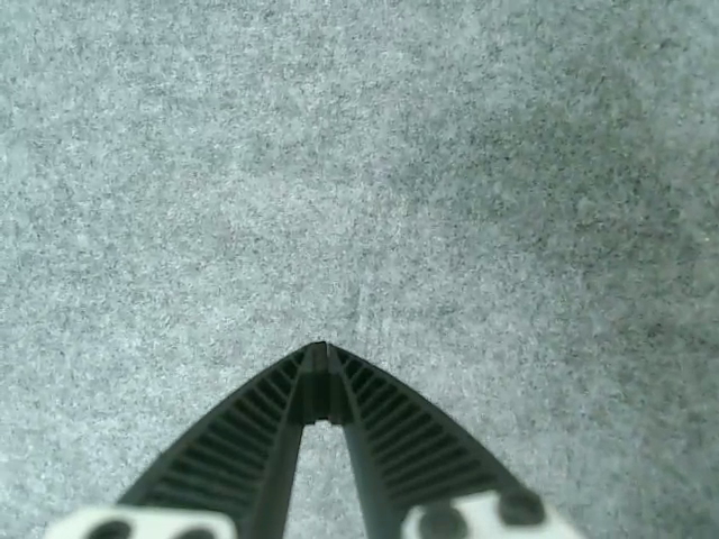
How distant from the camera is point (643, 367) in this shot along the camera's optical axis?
22.9cm

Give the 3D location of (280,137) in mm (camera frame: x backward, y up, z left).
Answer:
(-235, 62, 36)

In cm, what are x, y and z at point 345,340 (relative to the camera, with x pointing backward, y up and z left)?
(-24.0, -3.3, 0.6)

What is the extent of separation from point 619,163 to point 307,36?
0.491 feet

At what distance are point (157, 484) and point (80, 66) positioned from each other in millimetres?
229

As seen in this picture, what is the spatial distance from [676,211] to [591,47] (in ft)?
0.263

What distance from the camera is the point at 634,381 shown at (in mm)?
230

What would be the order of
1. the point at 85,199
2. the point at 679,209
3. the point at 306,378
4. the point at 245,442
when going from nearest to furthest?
1. the point at 245,442
2. the point at 306,378
3. the point at 679,209
4. the point at 85,199

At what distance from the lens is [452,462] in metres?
0.088

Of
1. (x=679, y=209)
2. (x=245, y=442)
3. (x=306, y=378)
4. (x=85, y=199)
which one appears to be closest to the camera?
(x=245, y=442)

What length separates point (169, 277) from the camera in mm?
247

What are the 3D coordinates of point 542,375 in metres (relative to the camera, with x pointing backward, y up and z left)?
(-0.233, -0.048, -0.085)

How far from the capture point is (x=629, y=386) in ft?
0.756

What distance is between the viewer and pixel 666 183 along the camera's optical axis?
0.221 m

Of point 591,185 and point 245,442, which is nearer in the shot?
point 245,442

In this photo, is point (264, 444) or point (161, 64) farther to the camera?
point (161, 64)

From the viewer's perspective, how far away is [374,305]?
23.8cm

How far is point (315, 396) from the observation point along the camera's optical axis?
0.120m

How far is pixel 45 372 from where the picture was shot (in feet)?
0.843

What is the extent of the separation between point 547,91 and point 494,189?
0.155 ft

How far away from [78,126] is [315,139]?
4.55 inches

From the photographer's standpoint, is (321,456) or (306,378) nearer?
(306,378)

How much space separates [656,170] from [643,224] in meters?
0.024
